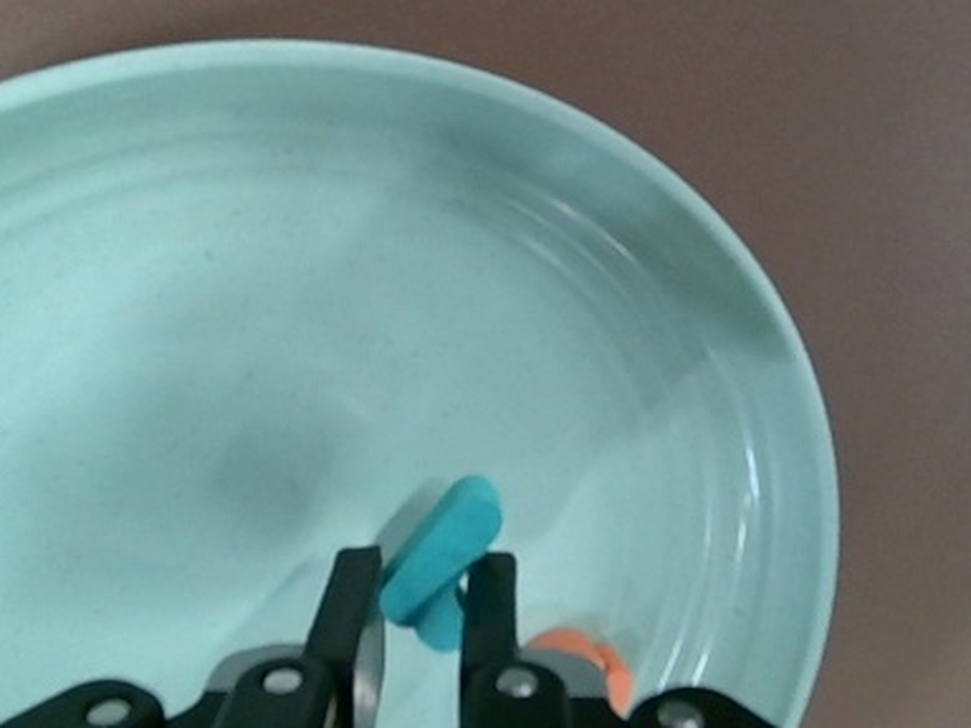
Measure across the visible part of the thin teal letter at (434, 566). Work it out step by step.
Real size ≈ 2.5 cm
Edges: (412, 631), (467, 476)
Size in the image = √((467 - 412)² + (631 - 476)²) = 164 px
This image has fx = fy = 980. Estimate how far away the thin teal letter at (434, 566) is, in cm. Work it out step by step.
Depth = focal length × real size / size in the image = 980 × 2.5 / 164 = 14.9 cm
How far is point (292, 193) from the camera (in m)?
0.148
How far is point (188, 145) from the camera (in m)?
0.134
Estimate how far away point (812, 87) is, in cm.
17.8
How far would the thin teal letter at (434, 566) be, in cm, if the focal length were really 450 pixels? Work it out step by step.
Depth = focal length × real size / size in the image = 450 × 2.5 / 164 = 6.9 cm
